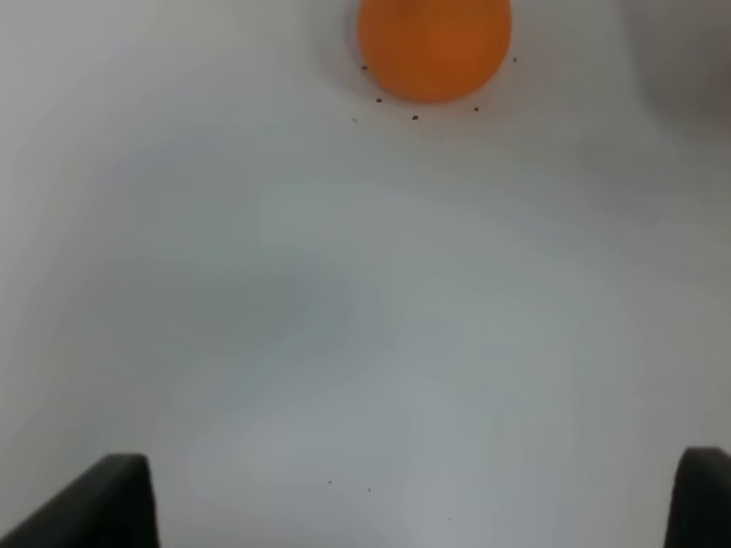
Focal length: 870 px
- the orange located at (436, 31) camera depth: 43.2 centimeters
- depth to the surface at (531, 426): 36.5 centimeters
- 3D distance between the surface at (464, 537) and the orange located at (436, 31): 24.0 centimeters
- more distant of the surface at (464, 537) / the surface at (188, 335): The surface at (188, 335)
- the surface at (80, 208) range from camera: 44.3 centimeters
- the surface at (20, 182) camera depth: 45.4 centimeters
